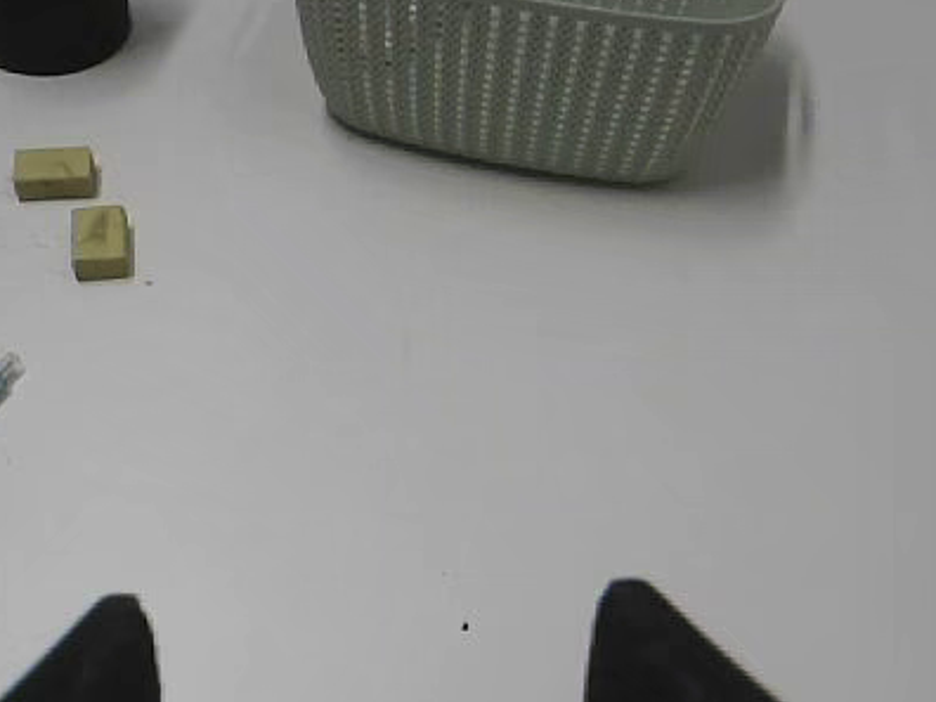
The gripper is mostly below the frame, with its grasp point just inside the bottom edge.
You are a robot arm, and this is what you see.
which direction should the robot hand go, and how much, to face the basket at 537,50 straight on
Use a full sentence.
The horizontal and vertical correction to target the basket at 537,50 is 69mm to the right and 20mm up.
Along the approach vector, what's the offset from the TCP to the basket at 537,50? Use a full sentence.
The forward distance from the fingertips along the gripper's pointing direction to the basket at 537,50 is 374mm.
